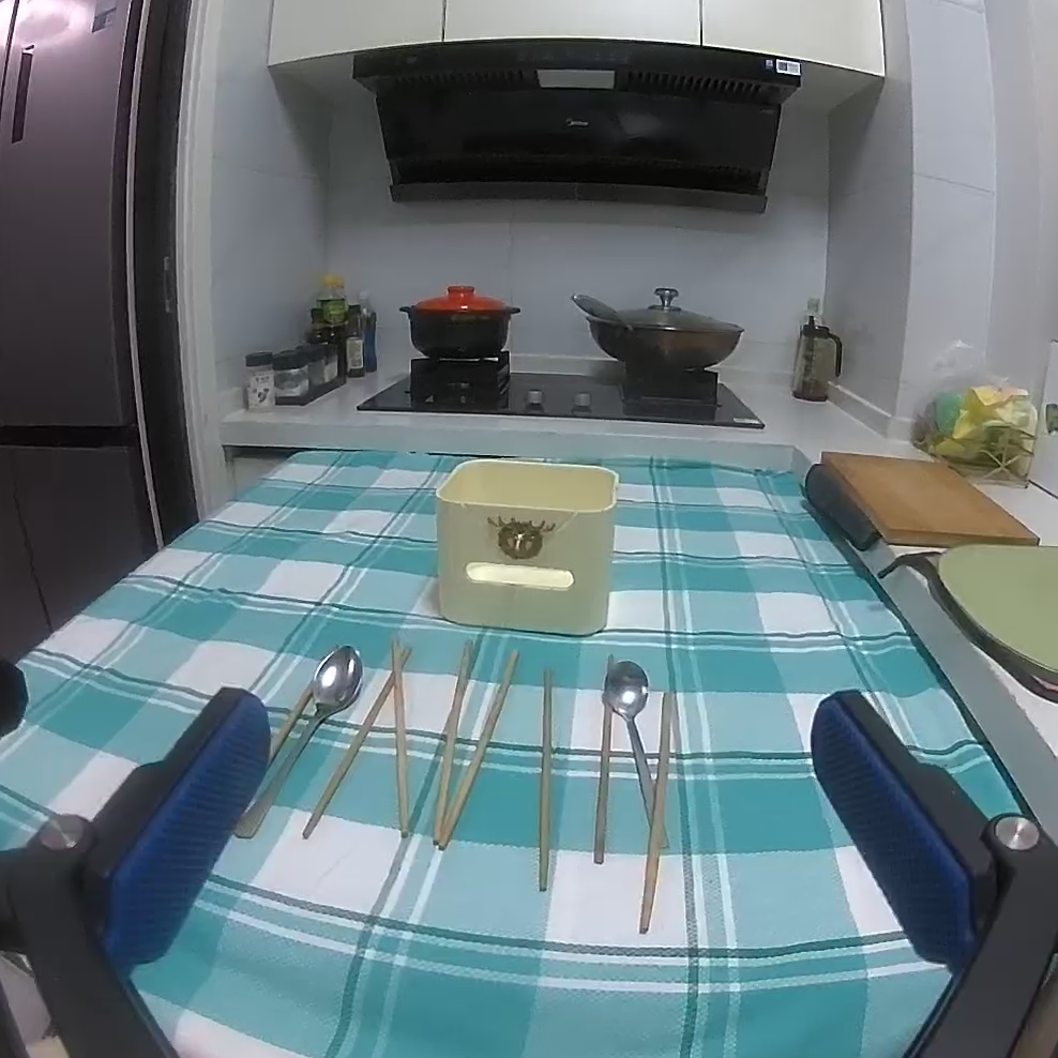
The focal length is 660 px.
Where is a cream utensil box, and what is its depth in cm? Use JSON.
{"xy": [522, 531], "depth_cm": 56.8}
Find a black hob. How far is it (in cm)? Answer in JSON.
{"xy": [438, 387], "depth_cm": 130.1}
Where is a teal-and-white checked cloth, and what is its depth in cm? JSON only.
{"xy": [390, 991], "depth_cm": 25.6}
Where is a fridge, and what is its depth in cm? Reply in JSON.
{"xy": [21, 289], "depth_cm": 101.5}
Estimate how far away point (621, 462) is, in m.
1.066
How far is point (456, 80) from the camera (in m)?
1.146
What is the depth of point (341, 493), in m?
0.934
